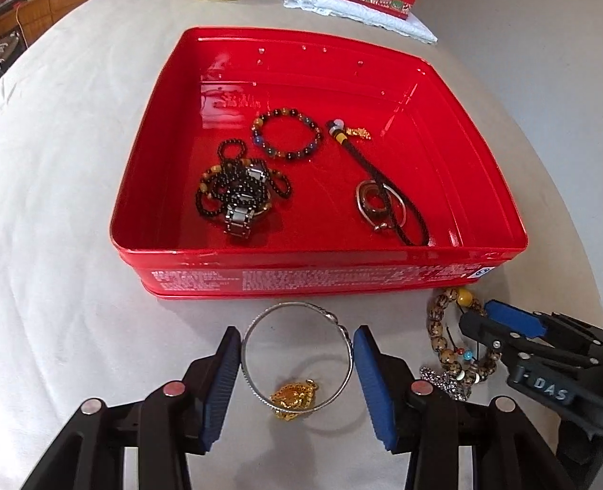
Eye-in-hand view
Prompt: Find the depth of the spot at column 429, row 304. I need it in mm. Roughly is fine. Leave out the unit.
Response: 195

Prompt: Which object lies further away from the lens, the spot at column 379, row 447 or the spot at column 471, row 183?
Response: spot at column 471, row 183

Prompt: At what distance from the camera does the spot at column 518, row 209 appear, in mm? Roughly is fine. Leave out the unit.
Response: 282

